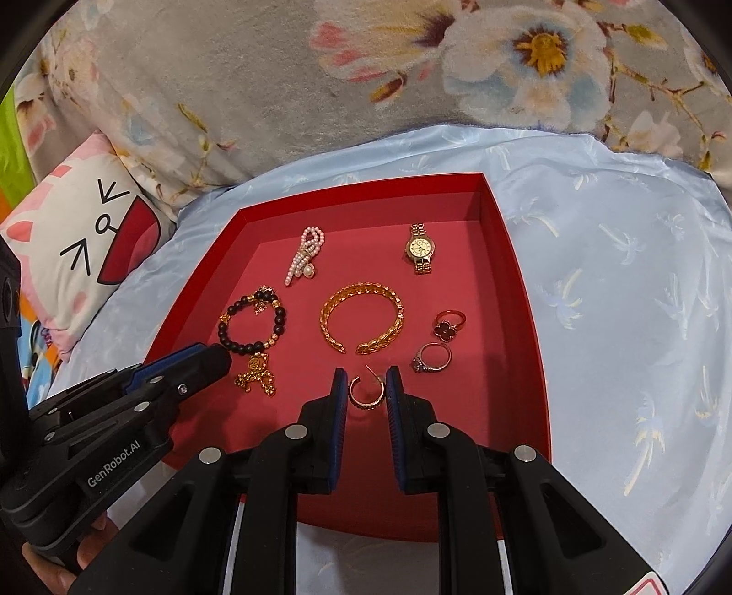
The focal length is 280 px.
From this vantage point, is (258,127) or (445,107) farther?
(258,127)

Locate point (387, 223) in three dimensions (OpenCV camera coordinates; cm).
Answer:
(1.9, -7.8, 25.4)

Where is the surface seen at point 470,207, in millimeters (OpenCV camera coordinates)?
(90, -88, 226)

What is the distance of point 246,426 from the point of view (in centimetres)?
16.4

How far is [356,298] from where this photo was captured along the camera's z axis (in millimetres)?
212

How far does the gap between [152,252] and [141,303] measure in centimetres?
21.5

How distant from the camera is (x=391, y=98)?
27.8 centimetres

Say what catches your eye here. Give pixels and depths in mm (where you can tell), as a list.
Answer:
- silver ring (433, 357)
- cuff (361, 315): 200 mm
- tray (522, 293): 124 mm
- cat-face pillow (87, 247)

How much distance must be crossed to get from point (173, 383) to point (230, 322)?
0.133 meters

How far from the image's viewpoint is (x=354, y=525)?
113 mm

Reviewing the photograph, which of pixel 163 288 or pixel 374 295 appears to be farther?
pixel 163 288

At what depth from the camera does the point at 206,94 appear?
26.4 cm

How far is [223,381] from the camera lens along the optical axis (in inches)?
7.53

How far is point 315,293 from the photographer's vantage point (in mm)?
225

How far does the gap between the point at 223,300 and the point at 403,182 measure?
194mm

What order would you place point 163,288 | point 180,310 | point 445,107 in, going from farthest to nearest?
point 163,288, point 445,107, point 180,310

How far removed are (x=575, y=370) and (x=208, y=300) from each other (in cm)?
28.5

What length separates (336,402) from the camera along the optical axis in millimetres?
95
